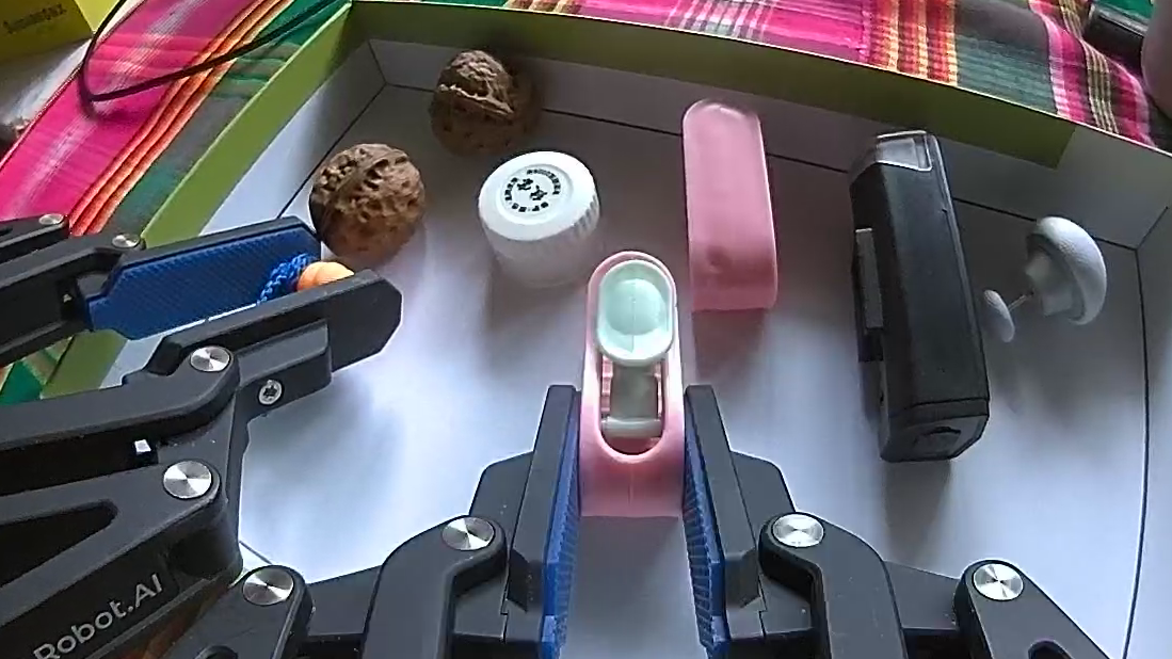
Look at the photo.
Test: the pink clip located at (629, 390) width greater than 4cm? Answer yes or no.
no
